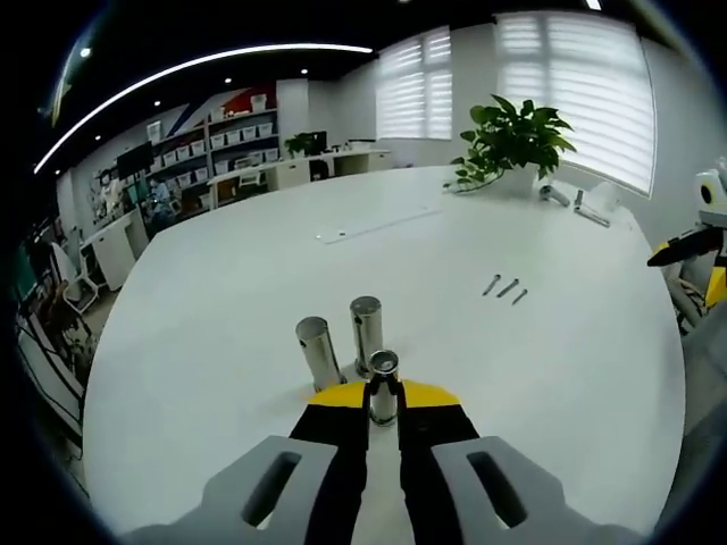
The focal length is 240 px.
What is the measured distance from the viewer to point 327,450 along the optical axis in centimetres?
5.6

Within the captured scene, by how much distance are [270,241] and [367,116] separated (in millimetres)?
4396

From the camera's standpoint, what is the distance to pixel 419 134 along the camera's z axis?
2.98m

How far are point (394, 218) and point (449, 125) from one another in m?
2.87

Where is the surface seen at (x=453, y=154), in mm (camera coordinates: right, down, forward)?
(922, -1540, 2638)

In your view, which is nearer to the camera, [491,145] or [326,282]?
[326,282]

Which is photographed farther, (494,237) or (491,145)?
(491,145)

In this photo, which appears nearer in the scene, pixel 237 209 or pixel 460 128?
pixel 237 209

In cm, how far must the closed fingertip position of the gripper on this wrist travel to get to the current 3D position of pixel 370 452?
5.4

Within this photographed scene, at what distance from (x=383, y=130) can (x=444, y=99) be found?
1.39 metres

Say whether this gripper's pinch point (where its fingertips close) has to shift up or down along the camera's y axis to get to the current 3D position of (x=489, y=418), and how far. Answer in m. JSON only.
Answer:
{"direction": "down", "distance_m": 0.041}

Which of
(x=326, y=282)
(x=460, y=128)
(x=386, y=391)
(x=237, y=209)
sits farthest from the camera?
(x=460, y=128)

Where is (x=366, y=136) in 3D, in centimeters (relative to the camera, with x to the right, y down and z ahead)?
(-25.5, -263.1, 393.8)

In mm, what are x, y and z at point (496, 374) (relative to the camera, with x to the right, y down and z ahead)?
(96, 78, 170)

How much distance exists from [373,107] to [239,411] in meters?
4.61

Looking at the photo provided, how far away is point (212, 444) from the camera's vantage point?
0.11 m

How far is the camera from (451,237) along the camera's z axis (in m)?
0.39

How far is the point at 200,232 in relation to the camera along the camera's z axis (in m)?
0.51

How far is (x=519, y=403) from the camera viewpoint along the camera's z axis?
0.469ft

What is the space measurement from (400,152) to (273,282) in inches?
145.46

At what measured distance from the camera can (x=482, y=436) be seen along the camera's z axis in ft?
0.42

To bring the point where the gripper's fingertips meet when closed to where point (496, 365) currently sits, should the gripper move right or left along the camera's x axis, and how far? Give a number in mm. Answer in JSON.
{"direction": "right", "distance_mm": 95}

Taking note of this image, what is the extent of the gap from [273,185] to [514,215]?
9.790 ft

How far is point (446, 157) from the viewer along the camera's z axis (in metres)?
2.74

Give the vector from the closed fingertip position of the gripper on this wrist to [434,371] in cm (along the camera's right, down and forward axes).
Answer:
(4.0, 1.6, 6.2)

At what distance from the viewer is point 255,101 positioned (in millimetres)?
3235

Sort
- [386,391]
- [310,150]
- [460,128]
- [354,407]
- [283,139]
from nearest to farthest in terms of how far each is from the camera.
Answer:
[354,407] → [386,391] → [460,128] → [310,150] → [283,139]
